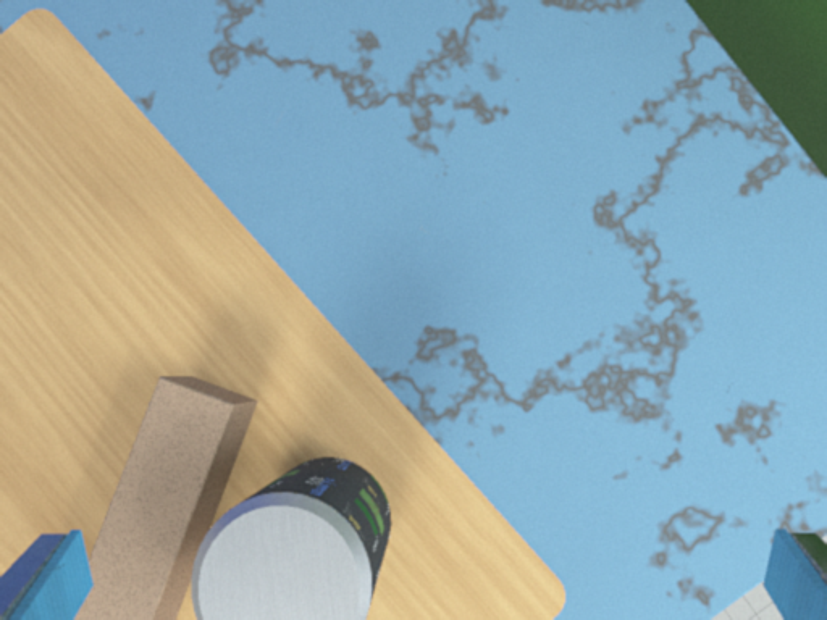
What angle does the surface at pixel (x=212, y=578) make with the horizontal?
approx. 0°
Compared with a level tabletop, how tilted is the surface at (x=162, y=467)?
approx. 0°
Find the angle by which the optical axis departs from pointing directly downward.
approx. 5°
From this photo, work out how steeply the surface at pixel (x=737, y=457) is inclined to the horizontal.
approx. 0°
